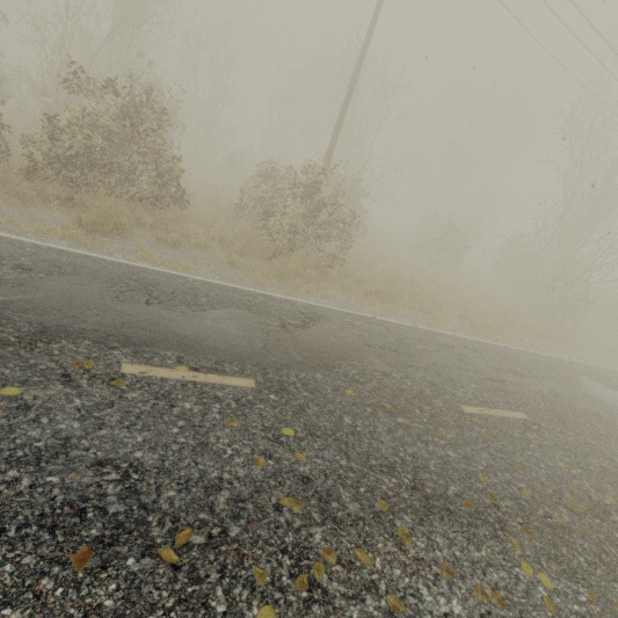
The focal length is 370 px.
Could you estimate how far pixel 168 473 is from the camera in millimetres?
3010

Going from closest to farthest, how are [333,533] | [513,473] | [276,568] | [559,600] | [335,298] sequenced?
[276,568], [333,533], [559,600], [513,473], [335,298]

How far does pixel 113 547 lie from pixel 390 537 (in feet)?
7.29

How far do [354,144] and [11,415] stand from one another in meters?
24.5

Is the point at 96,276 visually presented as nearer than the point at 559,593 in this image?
No

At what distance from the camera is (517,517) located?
4.04 metres

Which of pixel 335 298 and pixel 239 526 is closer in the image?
pixel 239 526

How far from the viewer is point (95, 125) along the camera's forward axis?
9494 millimetres

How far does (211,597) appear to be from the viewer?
233 centimetres

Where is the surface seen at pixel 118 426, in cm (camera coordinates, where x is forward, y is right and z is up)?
(327, -170, -105)

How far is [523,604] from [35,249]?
7804 millimetres

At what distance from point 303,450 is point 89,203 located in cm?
861

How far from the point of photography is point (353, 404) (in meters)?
4.93

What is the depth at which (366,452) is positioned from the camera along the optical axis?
13.5 ft

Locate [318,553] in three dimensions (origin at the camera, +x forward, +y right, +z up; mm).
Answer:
(2852, 72, -1923)

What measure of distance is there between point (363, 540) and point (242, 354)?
2801 mm

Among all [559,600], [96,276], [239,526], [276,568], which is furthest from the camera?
[96,276]

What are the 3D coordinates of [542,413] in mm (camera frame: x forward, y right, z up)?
(6879, 4322, -1948)

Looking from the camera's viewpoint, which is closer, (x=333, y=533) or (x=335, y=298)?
(x=333, y=533)

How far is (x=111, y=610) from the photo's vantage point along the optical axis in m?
2.10

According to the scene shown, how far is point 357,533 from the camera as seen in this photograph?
3.14 meters

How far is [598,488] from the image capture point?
5162 millimetres
